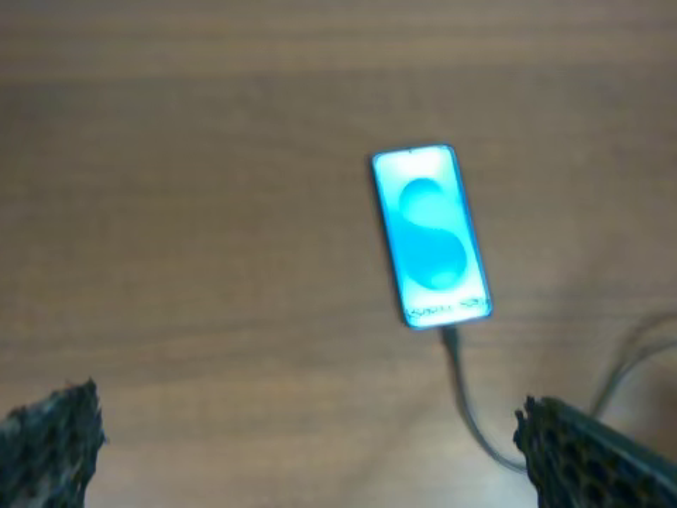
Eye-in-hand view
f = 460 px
<question>The phone — real length?</question>
<answer>0.159 meters</answer>
<question>What's the minimum gripper opening that fits around the phone?</question>
<answer>0.076 meters</answer>
<question>depth from camera for the phone</question>
<answer>0.399 meters</answer>
